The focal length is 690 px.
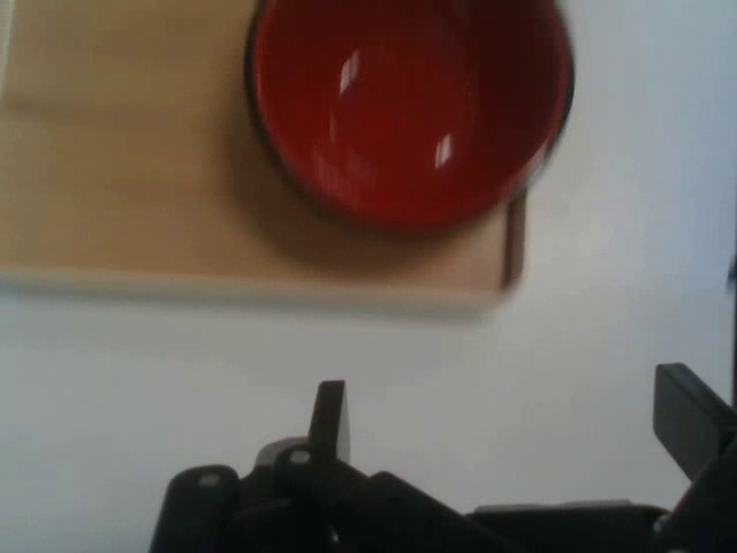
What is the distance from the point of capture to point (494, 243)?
1.284 ft

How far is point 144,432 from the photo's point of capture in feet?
1.217

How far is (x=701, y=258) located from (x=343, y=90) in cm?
22.2

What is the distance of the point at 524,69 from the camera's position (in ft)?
1.201

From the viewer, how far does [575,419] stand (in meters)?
0.380

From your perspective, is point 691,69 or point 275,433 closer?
point 275,433

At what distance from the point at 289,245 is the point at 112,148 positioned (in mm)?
112

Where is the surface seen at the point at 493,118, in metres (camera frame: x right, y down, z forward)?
(0.068, -0.086, 0.382)

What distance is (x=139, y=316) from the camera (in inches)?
14.91

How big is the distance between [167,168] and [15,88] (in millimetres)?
96

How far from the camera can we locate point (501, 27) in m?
0.375

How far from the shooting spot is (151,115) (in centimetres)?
39.2

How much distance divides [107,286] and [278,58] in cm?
15.2

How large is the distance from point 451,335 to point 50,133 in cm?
24.9

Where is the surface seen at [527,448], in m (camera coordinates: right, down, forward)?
(0.086, 0.093, 0.377)

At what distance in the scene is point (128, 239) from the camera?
1.256 feet

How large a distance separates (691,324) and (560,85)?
155mm

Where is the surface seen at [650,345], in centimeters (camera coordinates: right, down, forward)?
(15.5, 3.8, 38.7)

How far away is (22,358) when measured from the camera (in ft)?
1.225

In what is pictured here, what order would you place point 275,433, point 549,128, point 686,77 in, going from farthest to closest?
point 686,77
point 275,433
point 549,128

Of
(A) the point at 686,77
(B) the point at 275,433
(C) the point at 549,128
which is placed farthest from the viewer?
(A) the point at 686,77

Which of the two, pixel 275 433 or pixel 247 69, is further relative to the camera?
pixel 275 433

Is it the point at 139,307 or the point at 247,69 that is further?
the point at 139,307
